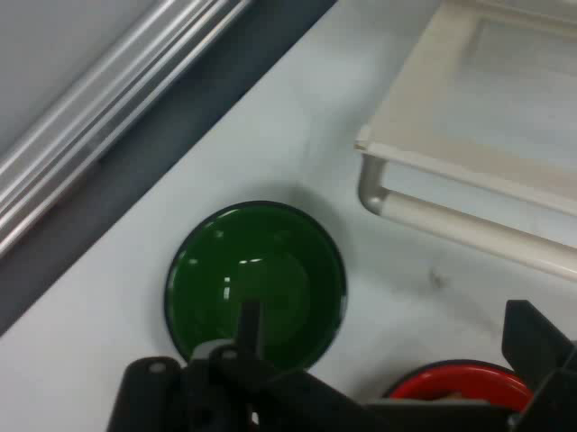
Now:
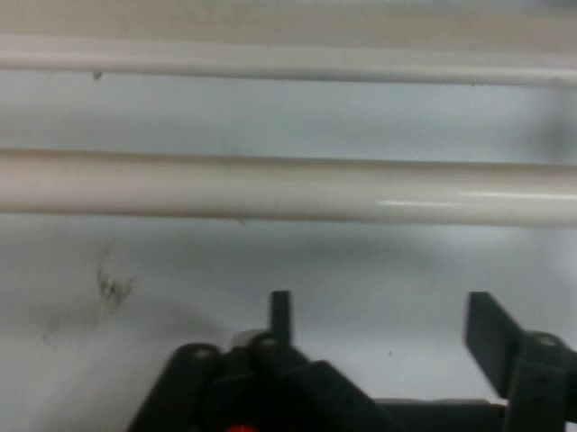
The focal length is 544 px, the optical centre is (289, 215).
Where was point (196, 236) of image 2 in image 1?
[495, 264]
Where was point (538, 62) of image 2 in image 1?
out of view
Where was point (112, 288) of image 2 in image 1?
[437, 279]
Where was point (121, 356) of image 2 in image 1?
[434, 320]
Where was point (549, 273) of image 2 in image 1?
out of view
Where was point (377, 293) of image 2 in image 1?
out of view
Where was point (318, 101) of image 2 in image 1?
out of view
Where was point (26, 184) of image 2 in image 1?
[467, 234]
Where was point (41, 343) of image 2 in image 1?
[391, 296]
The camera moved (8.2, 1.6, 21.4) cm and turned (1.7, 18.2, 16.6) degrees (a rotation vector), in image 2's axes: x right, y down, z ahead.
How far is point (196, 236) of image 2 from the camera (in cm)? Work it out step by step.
Same point in image 1: (495, 264)
Lens distortion: small
Corrected for the turn = (495, 264) rotated by (-1.7, -18.2, -16.6) degrees = (323, 243)
Shift in x = 323 − 196 = 127 px
Pixels from centre = 323 − 289 = 34 px
Depth = (focal length × move right − pixels from centre × move ahead) / shift = (544 × 8.2 − 34 × 21.4) / 127 = (4460.8 − 727.6) / 127 = 3733.2 / 127 = 29.4 cm
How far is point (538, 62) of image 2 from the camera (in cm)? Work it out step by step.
Same point in image 1: out of view, so can't triangulate
Depth ≈ 14.5 cm
